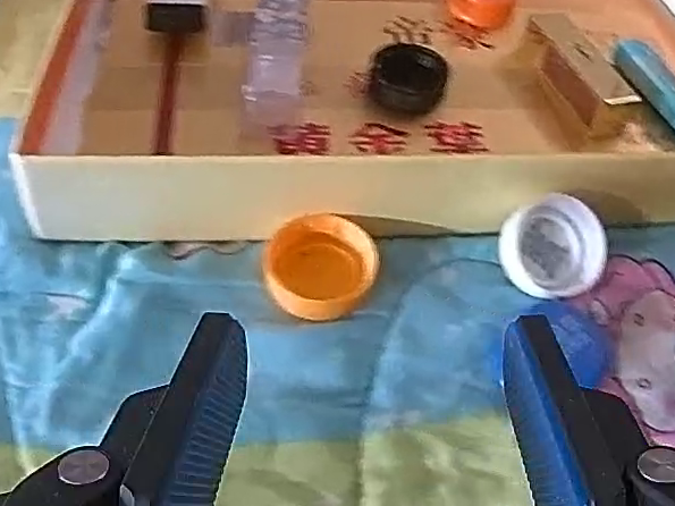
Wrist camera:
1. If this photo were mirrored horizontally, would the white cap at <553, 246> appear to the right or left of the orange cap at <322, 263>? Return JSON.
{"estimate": "left"}
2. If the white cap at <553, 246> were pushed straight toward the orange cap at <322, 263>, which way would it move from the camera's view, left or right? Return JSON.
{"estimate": "left"}
